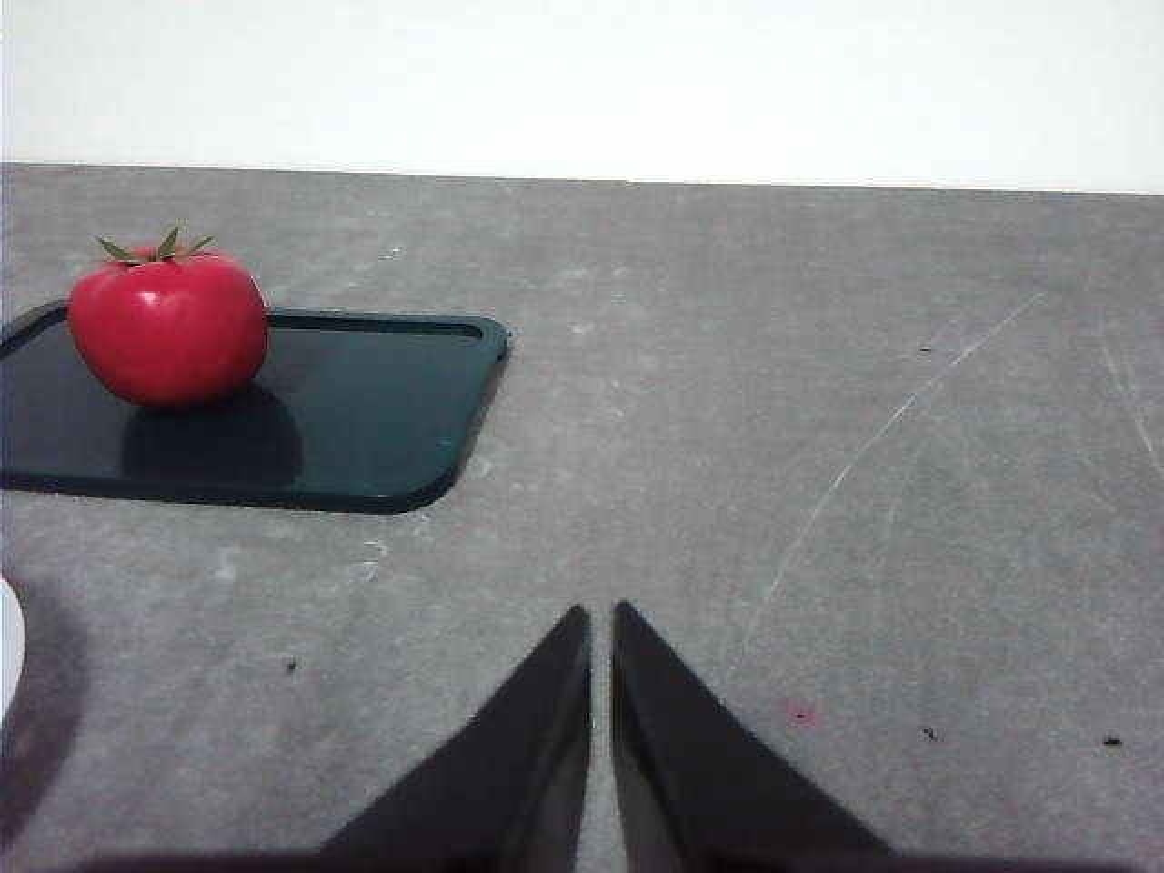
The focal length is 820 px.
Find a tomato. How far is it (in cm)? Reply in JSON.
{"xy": [166, 324], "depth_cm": 34.2}
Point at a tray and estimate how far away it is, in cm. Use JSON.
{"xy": [346, 417], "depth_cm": 37.8}
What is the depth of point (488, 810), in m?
0.07
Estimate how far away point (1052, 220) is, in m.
0.61
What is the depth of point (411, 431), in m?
0.37
